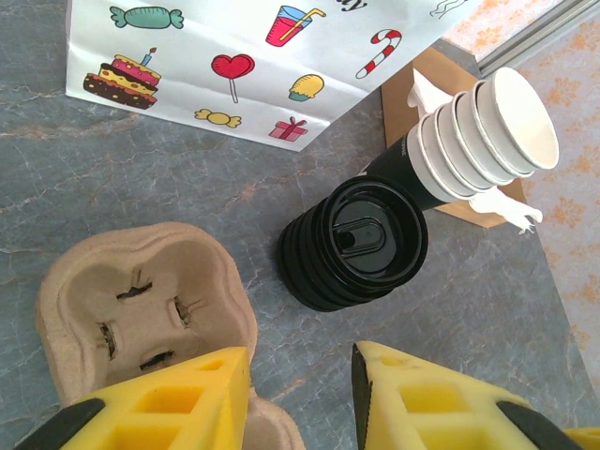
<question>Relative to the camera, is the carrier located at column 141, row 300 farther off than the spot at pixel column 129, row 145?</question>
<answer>no</answer>
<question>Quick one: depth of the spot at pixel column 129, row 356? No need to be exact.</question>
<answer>0.22 meters or so.</answer>
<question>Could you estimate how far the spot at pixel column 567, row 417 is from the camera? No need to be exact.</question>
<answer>Somewhere near 0.51 meters.</answer>
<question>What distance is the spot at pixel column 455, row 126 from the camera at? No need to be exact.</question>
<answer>It's roughly 0.29 meters from the lens.</answer>
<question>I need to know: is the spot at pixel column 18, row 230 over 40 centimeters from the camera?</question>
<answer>no</answer>
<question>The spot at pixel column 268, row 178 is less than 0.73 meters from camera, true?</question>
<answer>yes</answer>
